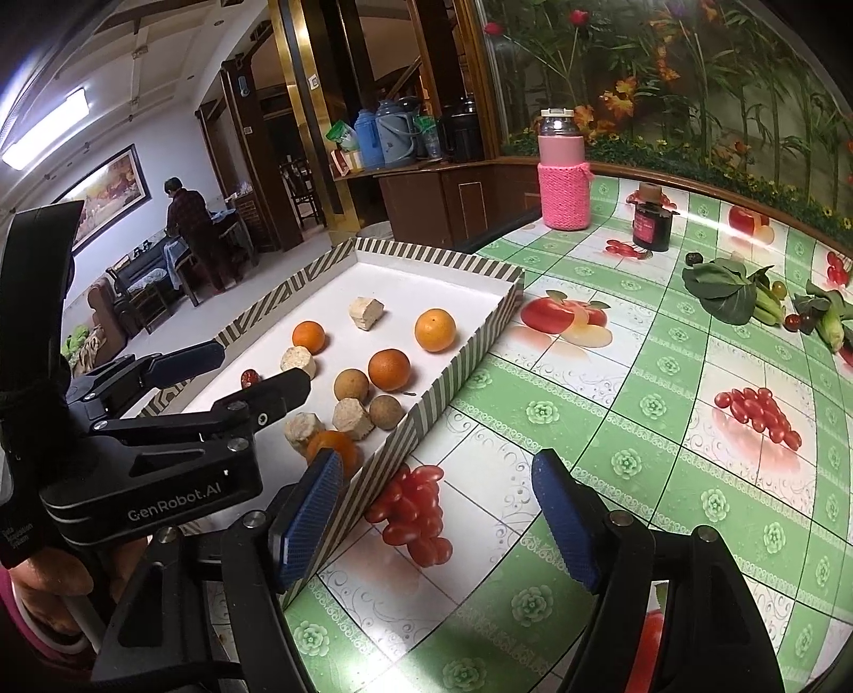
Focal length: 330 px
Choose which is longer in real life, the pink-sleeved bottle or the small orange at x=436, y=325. The pink-sleeved bottle.
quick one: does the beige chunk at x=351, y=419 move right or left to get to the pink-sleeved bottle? Right.
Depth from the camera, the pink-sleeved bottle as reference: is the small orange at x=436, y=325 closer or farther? Closer.
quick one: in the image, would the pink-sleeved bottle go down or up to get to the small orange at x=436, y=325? Down.
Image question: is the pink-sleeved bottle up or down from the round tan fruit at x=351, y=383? Up.
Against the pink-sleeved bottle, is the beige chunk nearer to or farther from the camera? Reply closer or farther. Closer.
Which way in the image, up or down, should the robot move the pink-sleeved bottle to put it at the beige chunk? Down.
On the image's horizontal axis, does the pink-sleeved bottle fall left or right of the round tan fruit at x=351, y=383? Right.
